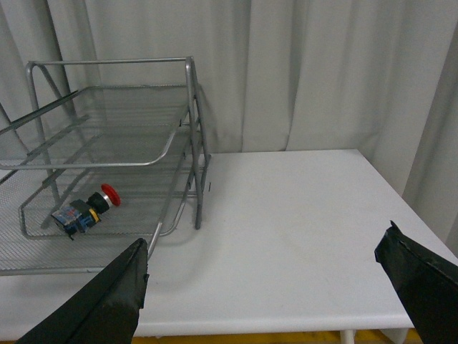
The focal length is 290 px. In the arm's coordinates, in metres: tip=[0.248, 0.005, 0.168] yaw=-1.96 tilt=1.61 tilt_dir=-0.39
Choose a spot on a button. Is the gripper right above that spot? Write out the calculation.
Button: at (86, 209)
Spot straight below the gripper: below the image
Offset right in the image ~ -0.214 m
Offset up in the image ~ 0.253 m
Image right, in the arm's axes = (cos(yaw), sin(yaw)) = (cos(-1.96), sin(-1.96)) = (-0.379, -0.925)
Image up, in the arm's axes = (-sin(yaw), cos(yaw)) = (0.925, -0.379)
Move = offset right * image right + offset up * image up = -0.214 * (-0.379, -0.925) + 0.253 * (0.925, -0.379) = (0.315, 0.102) m
Goal = tip + move = (0.248, 0.005) + (0.315, 0.102) = (0.563, 0.107) m
Length of the move = sqrt(0.315**2 + 0.102**2) = 0.331 m
Lined up (within 0.02 m)? 0.331 >= 0.02, so no
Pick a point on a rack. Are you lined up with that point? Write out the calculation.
Rack: at (194, 143)
Spot straight below the gripper: below the image
Offset right in the image ~ -0.074 m
Offset up in the image ~ 0.388 m
Image right, in the arm's axes = (cos(yaw), sin(yaw)) = (cos(-1.96), sin(-1.96)) = (-0.379, -0.925)
Image up, in the arm's axes = (-sin(yaw), cos(yaw)) = (0.925, -0.379)
Move = offset right * image right + offset up * image up = -0.074 * (-0.379, -0.925) + 0.388 * (0.925, -0.379) = (0.387, -0.079) m
Goal = tip + move = (0.248, 0.005) + (0.387, -0.079) = (0.635, -0.074) m
Length of the move = sqrt(0.387**2 + (-0.079)**2) = 0.395 m
Lined up (within 0.02 m)? 0.395 >= 0.02, so no
